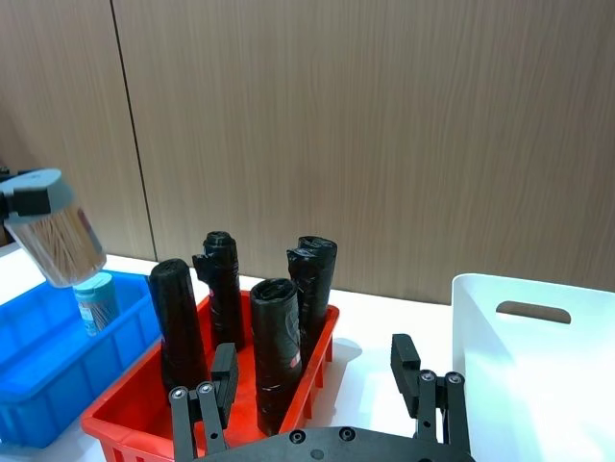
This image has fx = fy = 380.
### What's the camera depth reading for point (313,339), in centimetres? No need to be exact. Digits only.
45

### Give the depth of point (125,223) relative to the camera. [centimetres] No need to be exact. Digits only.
76

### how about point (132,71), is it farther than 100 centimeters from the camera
no

